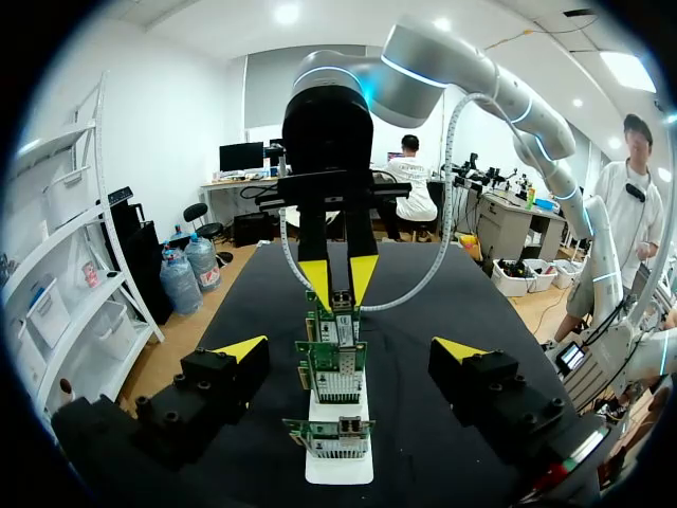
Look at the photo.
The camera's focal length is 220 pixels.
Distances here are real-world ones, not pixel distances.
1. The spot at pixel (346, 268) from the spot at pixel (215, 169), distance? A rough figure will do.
around 2.87 meters
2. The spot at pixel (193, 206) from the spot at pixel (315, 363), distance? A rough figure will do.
around 2.31 meters
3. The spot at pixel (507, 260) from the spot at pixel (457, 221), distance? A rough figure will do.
around 0.84 meters
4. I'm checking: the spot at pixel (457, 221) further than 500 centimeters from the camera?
no
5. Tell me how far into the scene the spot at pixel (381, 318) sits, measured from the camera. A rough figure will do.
around 0.42 meters
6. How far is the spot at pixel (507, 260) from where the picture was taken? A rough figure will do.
around 1.68 meters
